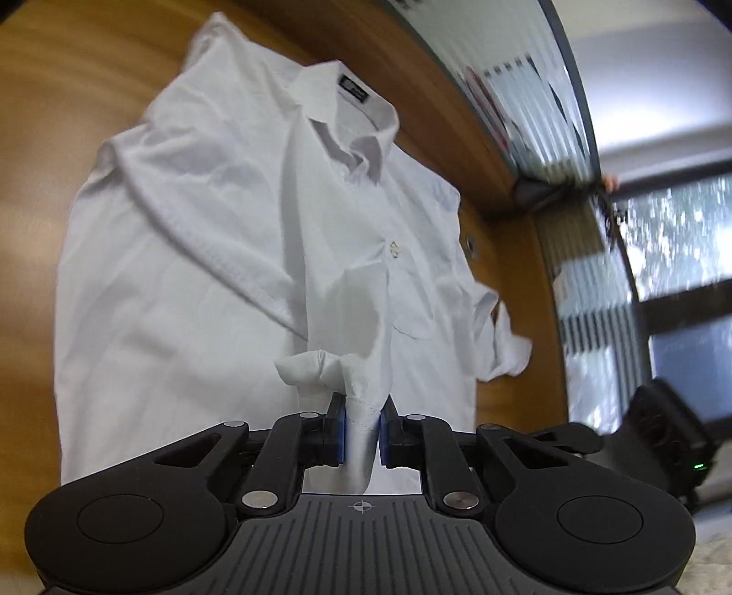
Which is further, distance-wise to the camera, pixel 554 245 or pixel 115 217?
pixel 554 245

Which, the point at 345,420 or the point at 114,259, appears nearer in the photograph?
the point at 345,420

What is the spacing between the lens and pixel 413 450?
92 millimetres

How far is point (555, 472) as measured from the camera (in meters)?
0.06

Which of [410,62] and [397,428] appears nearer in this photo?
[397,428]

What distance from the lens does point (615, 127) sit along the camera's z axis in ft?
1.60

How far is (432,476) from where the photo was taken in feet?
0.21

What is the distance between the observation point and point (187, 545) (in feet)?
0.13

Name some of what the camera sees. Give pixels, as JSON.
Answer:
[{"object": "shirt", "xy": [220, 256]}, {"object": "wooden worktop", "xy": [41, 137]}]

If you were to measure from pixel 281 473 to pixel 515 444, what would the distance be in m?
0.06

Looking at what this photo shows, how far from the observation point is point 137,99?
6.30 inches

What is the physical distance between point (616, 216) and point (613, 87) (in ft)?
0.94

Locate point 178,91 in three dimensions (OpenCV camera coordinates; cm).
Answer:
(-13.3, -15.7, 17.7)

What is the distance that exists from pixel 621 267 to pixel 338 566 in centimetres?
77.3

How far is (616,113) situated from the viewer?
45.7cm

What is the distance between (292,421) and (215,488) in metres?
0.03

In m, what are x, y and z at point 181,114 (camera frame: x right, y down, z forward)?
(-0.126, -0.136, 0.180)

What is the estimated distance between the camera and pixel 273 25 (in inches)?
12.02
